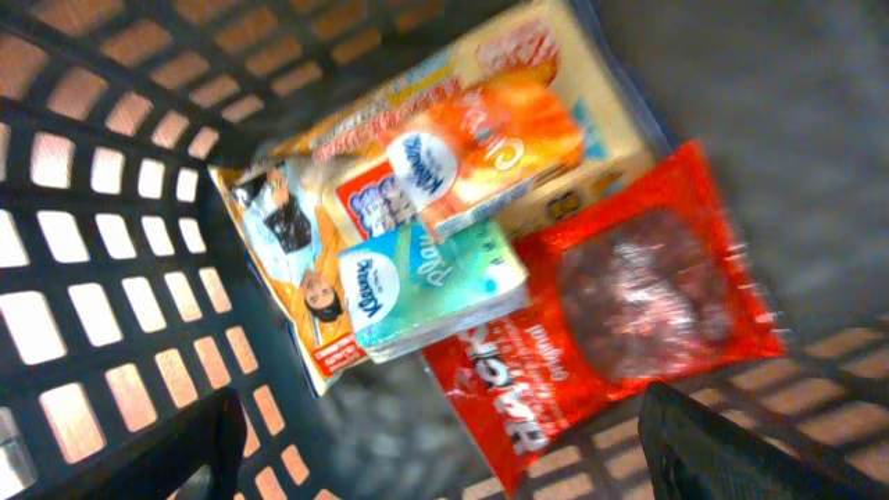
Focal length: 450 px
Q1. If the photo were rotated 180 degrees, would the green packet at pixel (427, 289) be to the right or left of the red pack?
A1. right

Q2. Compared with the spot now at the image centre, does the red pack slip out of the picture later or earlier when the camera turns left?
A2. earlier

